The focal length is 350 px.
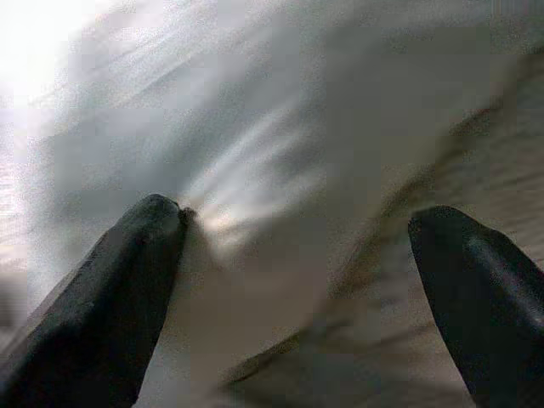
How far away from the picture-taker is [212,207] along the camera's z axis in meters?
0.097

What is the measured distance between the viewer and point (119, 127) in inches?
3.73

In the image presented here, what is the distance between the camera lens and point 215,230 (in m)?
0.097

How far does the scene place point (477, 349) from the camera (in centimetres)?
7.2

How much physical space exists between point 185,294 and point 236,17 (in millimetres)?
75

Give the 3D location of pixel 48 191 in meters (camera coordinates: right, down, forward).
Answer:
(-0.064, -0.003, 0.098)

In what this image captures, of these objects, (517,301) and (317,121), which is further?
(317,121)

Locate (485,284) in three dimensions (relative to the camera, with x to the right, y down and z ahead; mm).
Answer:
(41, 16, 68)

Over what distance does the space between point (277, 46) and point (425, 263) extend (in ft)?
0.230

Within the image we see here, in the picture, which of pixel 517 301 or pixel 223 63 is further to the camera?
pixel 223 63

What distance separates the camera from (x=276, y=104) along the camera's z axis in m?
0.092

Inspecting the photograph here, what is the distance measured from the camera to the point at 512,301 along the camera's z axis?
2.42 inches

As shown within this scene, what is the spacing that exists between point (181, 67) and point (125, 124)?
0.071ft

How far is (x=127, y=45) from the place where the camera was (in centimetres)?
9.4

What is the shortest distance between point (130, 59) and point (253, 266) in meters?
0.065

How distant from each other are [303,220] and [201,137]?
36mm

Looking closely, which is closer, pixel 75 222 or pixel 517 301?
pixel 517 301

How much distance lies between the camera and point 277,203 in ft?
0.315

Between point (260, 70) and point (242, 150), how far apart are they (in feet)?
0.070

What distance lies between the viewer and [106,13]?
9.8 cm

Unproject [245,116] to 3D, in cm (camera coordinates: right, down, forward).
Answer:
(-0.8, -2.3, 9.3)
